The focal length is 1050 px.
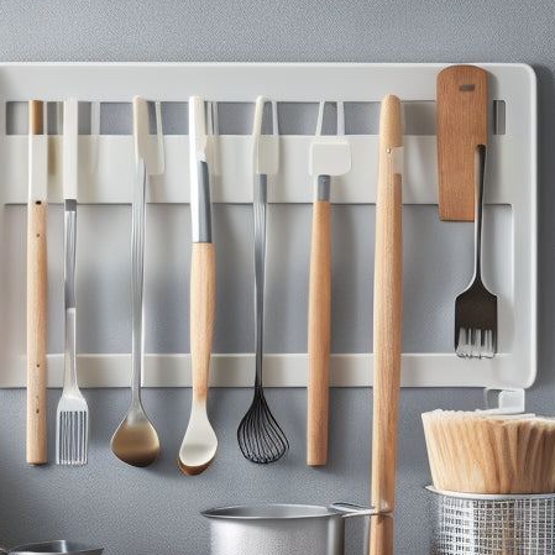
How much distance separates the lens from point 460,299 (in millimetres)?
1567

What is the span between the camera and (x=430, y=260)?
1583mm

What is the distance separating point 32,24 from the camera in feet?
5.19

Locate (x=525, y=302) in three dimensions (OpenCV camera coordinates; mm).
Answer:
(369, 38, 1577)

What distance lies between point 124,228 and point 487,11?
64 centimetres

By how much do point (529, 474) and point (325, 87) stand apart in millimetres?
647

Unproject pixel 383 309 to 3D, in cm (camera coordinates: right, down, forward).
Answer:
(14, 4, 136)

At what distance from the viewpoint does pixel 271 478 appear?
5.05ft

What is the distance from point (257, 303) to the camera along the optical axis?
1535 mm

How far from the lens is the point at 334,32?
1.60 meters

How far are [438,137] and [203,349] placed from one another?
0.47m

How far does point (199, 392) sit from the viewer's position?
150 centimetres

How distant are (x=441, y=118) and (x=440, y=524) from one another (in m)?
0.60

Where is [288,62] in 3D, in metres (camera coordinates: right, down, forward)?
(0.02, -0.32, 1.59)

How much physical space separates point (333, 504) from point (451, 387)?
30cm

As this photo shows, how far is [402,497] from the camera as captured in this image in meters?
1.55

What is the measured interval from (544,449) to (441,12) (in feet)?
2.29

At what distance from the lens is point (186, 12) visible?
1.59m
